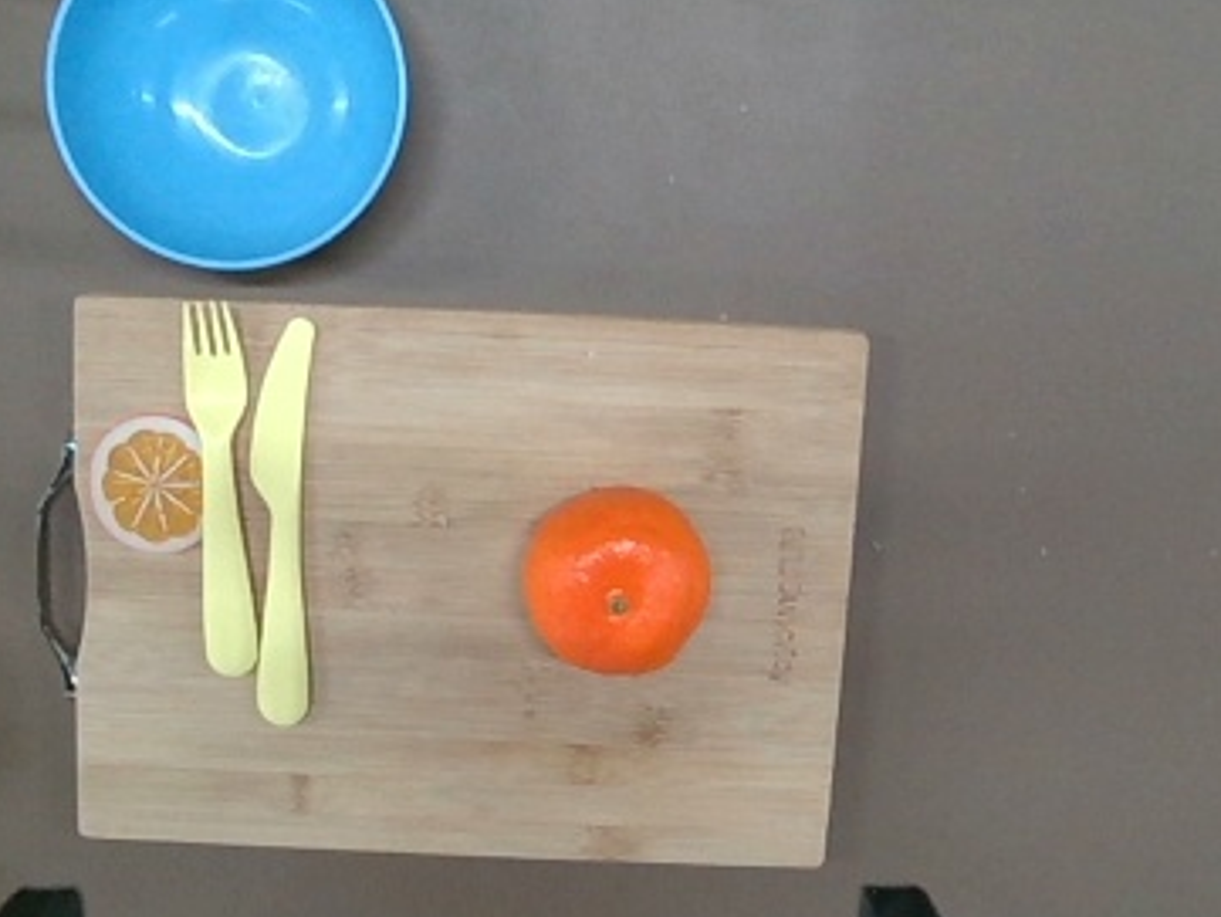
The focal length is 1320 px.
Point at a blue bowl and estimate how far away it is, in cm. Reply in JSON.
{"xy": [228, 59], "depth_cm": 52.1}
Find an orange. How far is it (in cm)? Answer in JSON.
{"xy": [620, 573], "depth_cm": 49.6}
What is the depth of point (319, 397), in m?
0.543
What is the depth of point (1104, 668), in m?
0.578
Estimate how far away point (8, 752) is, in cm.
57.6
